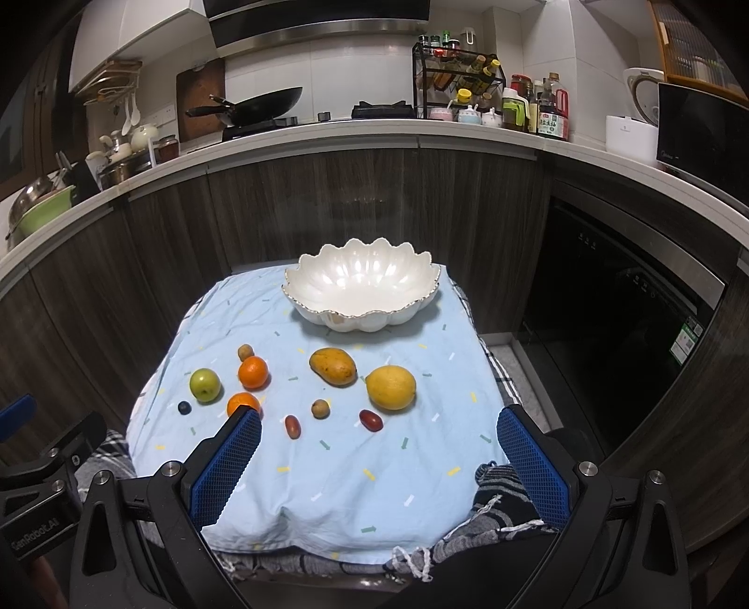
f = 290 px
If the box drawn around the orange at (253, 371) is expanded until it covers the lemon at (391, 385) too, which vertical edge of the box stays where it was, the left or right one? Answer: left
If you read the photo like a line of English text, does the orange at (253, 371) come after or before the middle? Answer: before
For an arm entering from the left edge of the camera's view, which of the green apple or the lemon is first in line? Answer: the green apple
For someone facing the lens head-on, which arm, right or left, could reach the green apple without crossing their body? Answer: right
